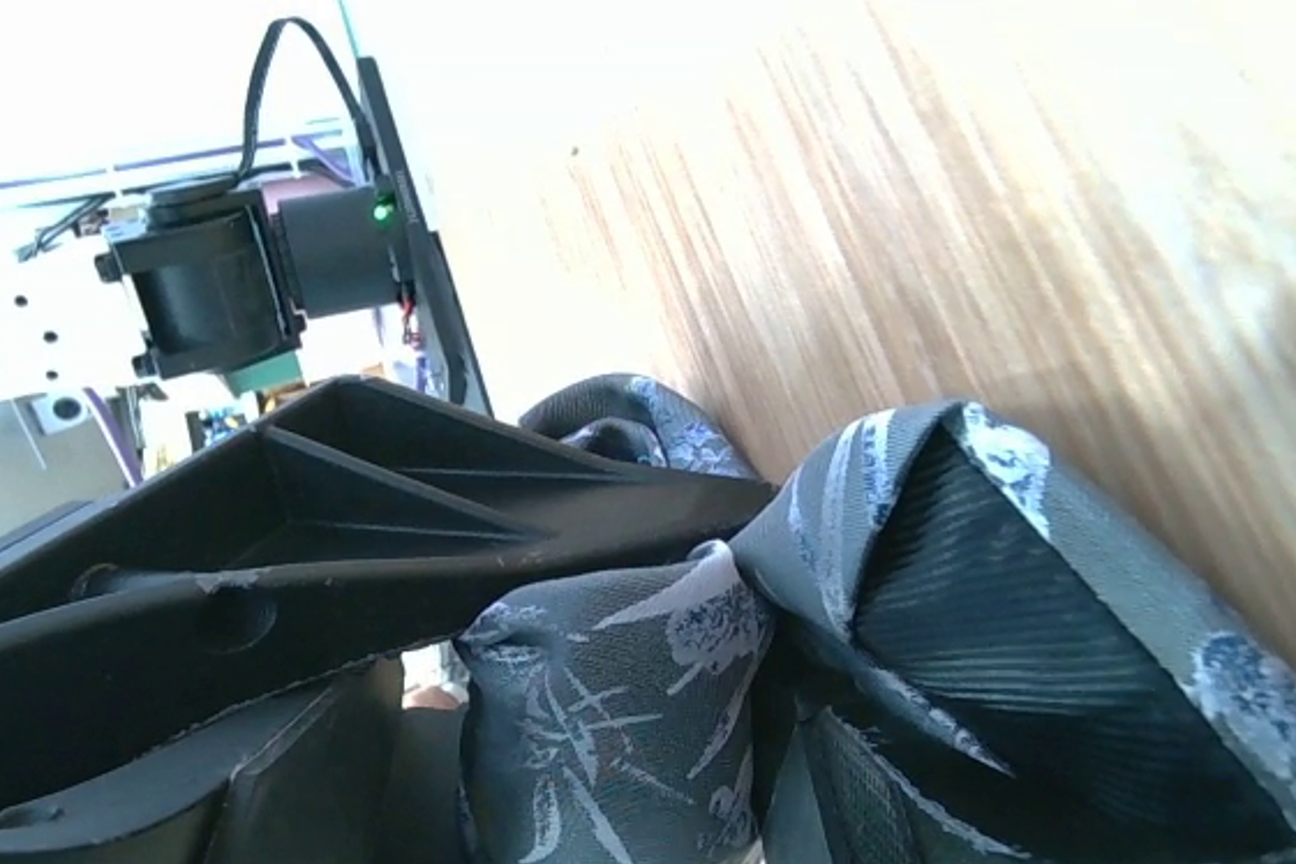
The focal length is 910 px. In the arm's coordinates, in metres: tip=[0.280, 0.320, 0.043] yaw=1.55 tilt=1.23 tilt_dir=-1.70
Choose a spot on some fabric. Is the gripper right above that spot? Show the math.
Fabric: pixel (1056, 691)
Spot straight below the gripper: (764, 595)
Error right in the picture ≈ 0.062 m
Error up in the picture ≈ 0.059 m, after correcting for the viewing angle (in raw pixels, the point is below the landing spot)
Picture right, in the arm's axes = (cos(yaw), sin(yaw)) = (cos(1.55), sin(1.55)) = (0.021, 1.000)
Picture up, in the arm's axes = (-sin(yaw), cos(yaw)) = (-1.000, 0.021)
Move = error right × picture right + error up × picture up = 0.062 × (0.021, 1.000) + 0.059 × (-1.000, 0.021) = (-0.058, 0.063) m
Target = tip + move = (0.280, 0.320) + (-0.058, 0.063) = (0.222, 0.383) m
Length of the move = √((-0.058)² + 0.063²) = 0.086 m
Lined up (within 0.02 m)? 0.086 ≥ 0.02, so no
